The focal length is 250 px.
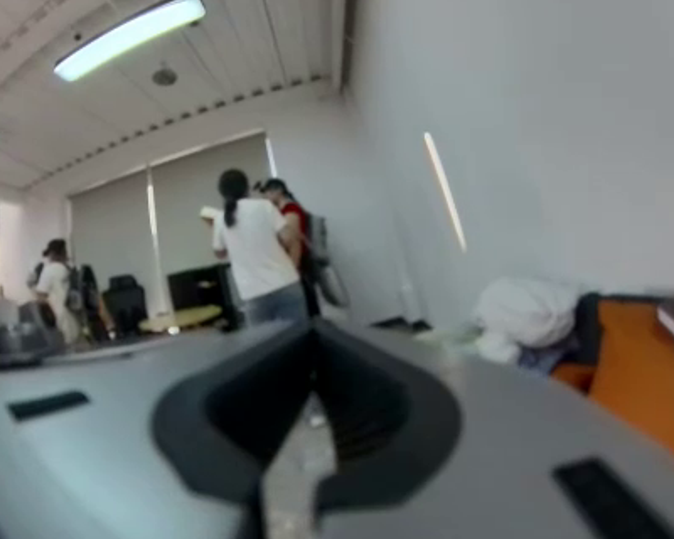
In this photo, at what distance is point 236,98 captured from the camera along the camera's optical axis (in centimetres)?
227.7

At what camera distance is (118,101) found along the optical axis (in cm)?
163.3

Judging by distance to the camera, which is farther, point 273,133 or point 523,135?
point 273,133

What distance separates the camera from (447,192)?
125.0cm

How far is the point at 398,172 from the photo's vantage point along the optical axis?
1.861 meters

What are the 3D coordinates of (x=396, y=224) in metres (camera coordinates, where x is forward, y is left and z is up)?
(2.383, -0.573, 0.409)

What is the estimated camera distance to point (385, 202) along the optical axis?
8.131 feet

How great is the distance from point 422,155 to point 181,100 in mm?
2512

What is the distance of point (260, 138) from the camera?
251.3 cm

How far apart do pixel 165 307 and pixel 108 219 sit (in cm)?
144.9

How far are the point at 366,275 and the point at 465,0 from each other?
227.8 centimetres

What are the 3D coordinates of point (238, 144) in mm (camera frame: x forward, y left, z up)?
(2516, 1133, 1402)

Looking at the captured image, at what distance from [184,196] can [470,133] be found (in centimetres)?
292.5

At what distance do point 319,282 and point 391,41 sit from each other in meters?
1.770

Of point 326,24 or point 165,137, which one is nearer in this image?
point 326,24

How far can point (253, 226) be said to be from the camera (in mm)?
1281

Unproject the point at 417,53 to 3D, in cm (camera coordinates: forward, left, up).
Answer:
(93.6, -43.1, 102.8)

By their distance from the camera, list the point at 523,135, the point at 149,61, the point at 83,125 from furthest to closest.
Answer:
the point at 83,125, the point at 149,61, the point at 523,135

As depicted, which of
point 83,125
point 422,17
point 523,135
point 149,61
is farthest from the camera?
point 83,125

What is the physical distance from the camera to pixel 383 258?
8.381ft

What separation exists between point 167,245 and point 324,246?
2.012m

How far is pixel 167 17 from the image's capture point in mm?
797

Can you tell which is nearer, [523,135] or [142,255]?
[523,135]
